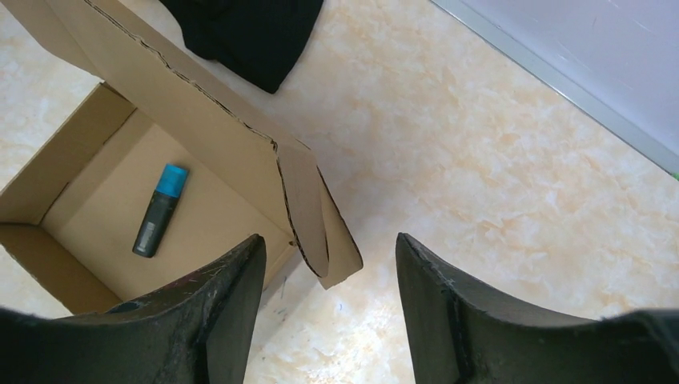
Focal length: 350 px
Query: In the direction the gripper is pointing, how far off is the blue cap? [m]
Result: 0.174 metres.
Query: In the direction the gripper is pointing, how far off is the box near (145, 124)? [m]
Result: 0.246 metres.
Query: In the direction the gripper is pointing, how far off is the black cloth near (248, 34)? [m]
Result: 0.324 metres.
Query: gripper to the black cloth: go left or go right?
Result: The answer is left.
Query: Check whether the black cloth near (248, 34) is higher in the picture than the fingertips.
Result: Yes.
